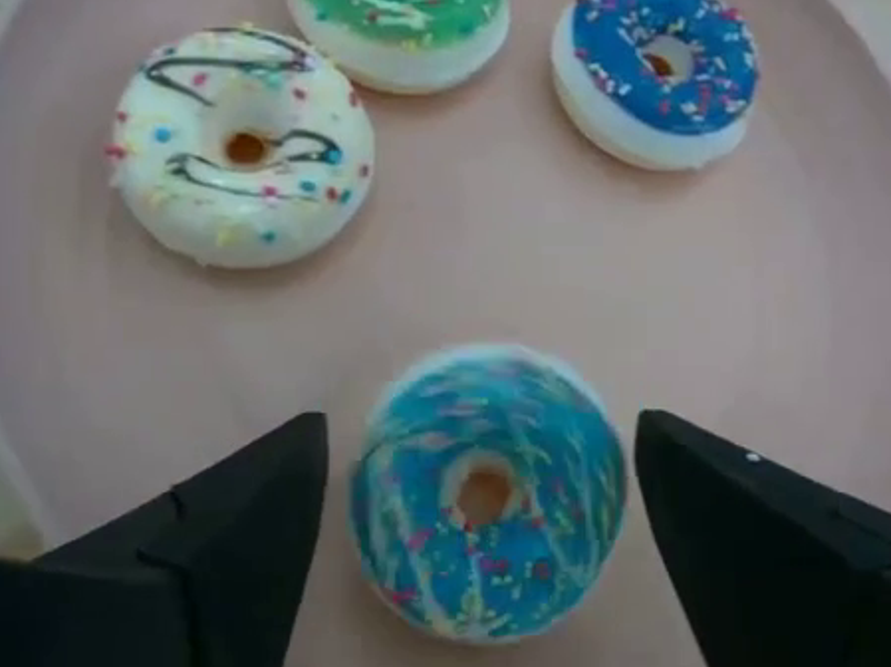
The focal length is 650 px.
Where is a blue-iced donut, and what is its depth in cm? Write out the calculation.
Location: (483, 495)
Opposite edges: (352, 494), (626, 494)
Apparent span = 626 − 352 = 274 px
True span ≈ 4.4 cm
Distance from the camera = focal length × true span / apparent span = 650 × 4.4 / 274 = 10.4 cm
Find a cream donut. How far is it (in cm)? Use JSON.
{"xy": [245, 145], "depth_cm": 11.8}
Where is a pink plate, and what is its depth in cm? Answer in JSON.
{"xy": [822, 366], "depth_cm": 13.7}
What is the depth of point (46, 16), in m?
0.12
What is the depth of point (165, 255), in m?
0.12
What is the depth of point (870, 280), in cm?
14.0
